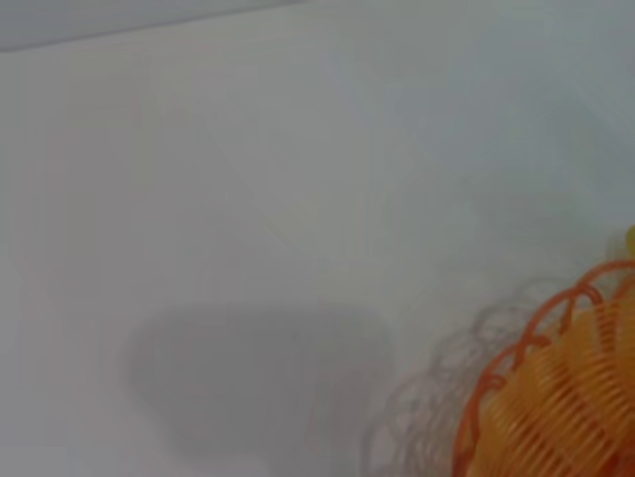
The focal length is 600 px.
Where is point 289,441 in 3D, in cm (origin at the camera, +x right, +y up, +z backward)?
(-0.8, -7.5, -22.8)

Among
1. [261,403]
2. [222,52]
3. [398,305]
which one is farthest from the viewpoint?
[222,52]

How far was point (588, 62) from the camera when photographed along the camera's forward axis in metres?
0.481

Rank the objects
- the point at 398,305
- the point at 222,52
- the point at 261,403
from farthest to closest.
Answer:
the point at 222,52, the point at 398,305, the point at 261,403

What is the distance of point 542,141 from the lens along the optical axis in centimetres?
39.6

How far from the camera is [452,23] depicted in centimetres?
45.6

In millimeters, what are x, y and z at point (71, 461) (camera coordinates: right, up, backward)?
(-80, -74, -204)

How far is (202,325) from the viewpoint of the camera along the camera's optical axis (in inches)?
9.75

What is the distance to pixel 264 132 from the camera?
32.7cm

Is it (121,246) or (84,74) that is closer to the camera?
(121,246)

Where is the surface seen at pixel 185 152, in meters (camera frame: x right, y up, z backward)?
(-0.063, 0.044, -0.303)

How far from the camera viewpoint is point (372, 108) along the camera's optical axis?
0.367 meters

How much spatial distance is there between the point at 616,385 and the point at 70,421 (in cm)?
20.3

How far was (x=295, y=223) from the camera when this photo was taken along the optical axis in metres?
0.295

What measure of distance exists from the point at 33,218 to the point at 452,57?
30.1cm

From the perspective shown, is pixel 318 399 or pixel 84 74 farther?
pixel 84 74

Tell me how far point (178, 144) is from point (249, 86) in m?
0.066

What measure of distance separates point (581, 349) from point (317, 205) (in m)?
0.137

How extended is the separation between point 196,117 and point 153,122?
23 millimetres

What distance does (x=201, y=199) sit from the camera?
0.943 ft

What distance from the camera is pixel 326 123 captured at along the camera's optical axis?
0.346 m

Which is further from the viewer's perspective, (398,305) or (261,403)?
(398,305)

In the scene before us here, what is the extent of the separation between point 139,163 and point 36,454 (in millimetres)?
139
